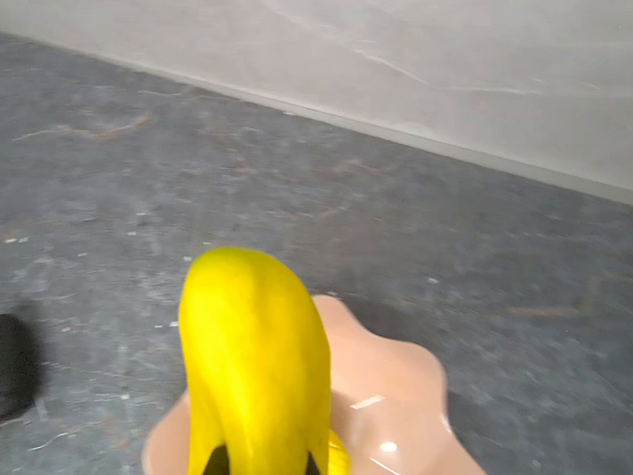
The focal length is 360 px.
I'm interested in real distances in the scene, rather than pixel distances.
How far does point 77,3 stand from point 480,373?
63.4cm

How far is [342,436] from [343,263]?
0.163 metres

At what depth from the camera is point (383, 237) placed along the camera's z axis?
0.425m

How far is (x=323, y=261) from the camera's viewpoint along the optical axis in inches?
15.87

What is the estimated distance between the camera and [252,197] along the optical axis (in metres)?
0.424

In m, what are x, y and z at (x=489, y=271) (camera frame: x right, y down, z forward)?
(0.186, 0.037, 0.425)

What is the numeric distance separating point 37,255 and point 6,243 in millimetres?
40

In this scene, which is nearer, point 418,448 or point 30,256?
point 418,448

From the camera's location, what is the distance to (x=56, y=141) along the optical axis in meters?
0.421

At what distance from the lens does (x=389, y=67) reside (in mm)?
422

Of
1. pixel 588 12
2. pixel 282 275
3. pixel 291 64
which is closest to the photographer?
pixel 282 275

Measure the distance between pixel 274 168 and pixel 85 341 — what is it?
0.276 meters

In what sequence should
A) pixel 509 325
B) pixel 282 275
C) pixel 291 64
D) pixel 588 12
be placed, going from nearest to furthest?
pixel 282 275 → pixel 588 12 → pixel 509 325 → pixel 291 64

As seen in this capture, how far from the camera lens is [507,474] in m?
0.341

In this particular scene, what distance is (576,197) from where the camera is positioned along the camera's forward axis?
0.482 metres

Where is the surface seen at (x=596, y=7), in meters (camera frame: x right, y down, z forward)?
(0.224, -0.174, 0.339)

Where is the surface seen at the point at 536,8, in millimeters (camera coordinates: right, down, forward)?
(184, -182, 348)

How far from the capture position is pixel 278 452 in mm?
71

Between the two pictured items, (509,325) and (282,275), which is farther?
(509,325)

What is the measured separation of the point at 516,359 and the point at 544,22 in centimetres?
29.3

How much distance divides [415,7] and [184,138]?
28.6 centimetres

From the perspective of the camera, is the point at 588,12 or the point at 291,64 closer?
the point at 588,12

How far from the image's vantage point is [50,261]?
0.359m
